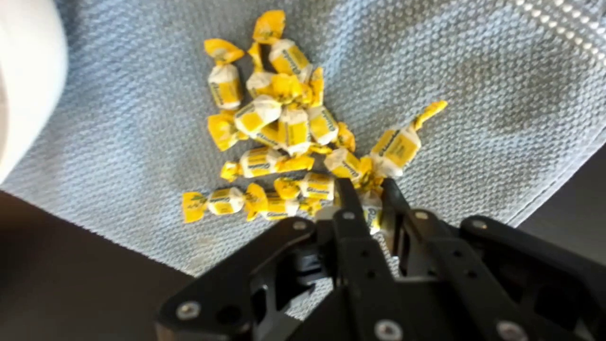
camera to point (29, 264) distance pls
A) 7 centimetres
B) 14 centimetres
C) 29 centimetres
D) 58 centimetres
C
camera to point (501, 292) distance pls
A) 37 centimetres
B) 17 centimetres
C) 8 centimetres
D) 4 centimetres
C
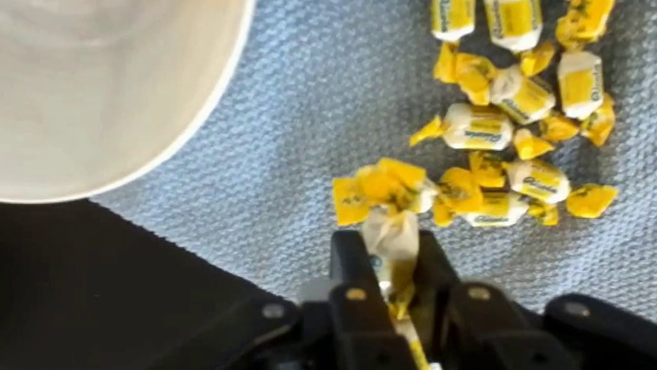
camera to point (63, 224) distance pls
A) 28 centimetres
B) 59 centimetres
A
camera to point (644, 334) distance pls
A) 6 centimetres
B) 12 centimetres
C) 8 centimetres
B
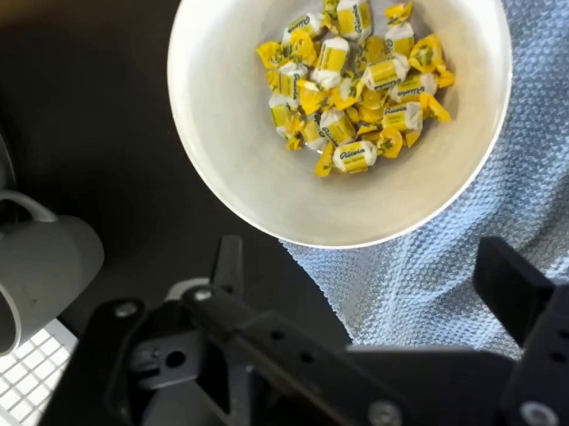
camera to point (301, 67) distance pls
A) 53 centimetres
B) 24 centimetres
B
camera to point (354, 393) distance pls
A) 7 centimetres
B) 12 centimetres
A
